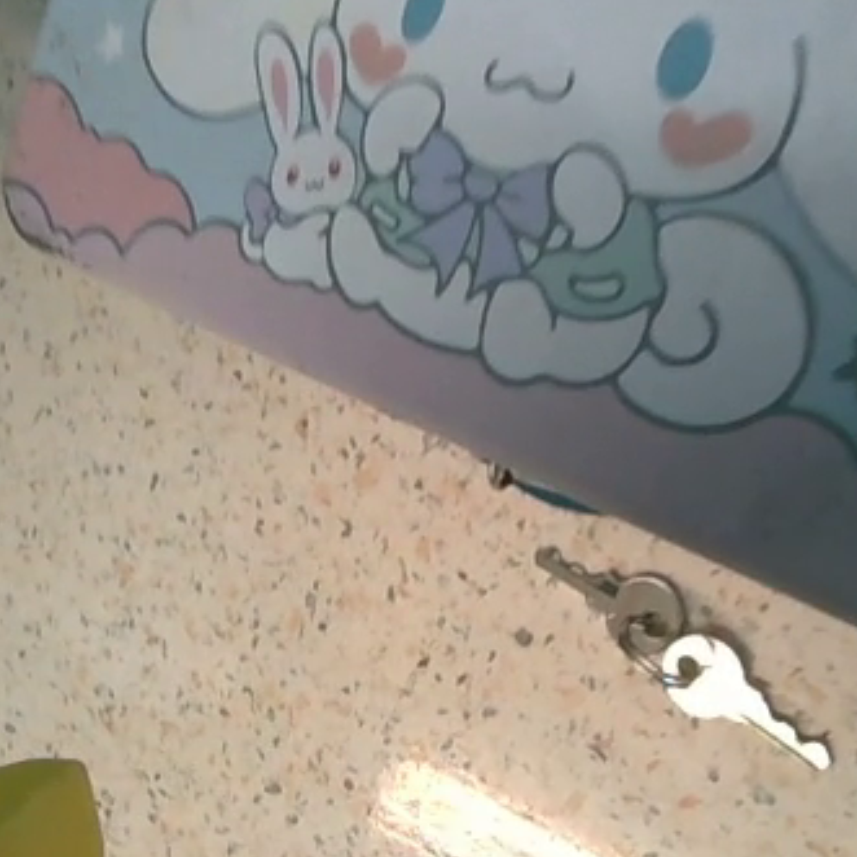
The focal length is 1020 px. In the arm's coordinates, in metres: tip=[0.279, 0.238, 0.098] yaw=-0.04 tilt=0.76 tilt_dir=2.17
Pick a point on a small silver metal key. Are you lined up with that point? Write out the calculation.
Small silver metal key: pixel (744, 708)
Going straight down, the gripper lands at: (751, 696)
Gap right in the picture ~ -0.002 m
Gap up in the picture ~ -0.002 m
Picture right, in the arm's axes = (cos(yaw), sin(yaw)) = (cos(-0.04), sin(-0.04)) = (0.999, -0.040)
Picture up, in the arm's axes = (-sin(yaw), cos(yaw)) = (0.040, 0.999)
Move = gap right * picture right + gap up * picture up = -0.002 * (0.999, -0.040) + (-0.002) * (0.040, 0.999) = (-0.002, -0.002) m
Goal = tip + move = (0.279, 0.238) + (-0.002, -0.002) = (0.277, 0.236) m
Length of the move = sqrt((-0.002)**2 + (-0.002)**2) = 0.003 m
Lined up (within 0.02 m)? 0.003 < 0.02, so yes
